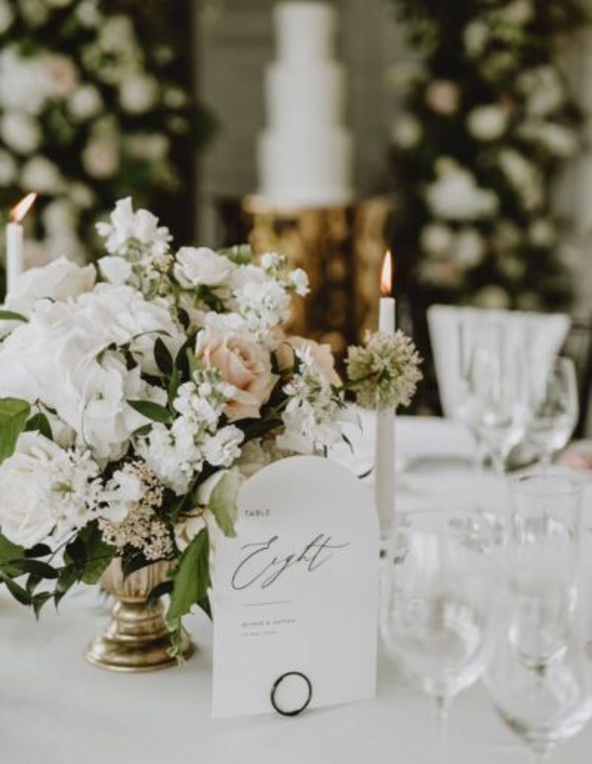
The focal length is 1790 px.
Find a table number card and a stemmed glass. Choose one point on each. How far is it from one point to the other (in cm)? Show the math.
Table number card: pixel (298, 592), depth ~ 129.8 cm
Stemmed glass: pixel (499, 399), depth ~ 180.4 cm
Difference in the image plane ~ 24.4 cm
Depth difference = 180.4 - 129.8 = 50.6 cm
Straight-line distance = sqrt(difference in the image plane**2 + depth difference**2) = sqrt(24.4**2 + 50.6**2) = 56.2 cm
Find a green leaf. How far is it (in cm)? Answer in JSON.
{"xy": [190, 578], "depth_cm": 124.6}
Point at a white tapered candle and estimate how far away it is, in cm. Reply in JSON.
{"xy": [384, 421], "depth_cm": 143.8}
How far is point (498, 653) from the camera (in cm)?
114.3
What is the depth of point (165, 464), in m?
1.237
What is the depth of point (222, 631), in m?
1.283
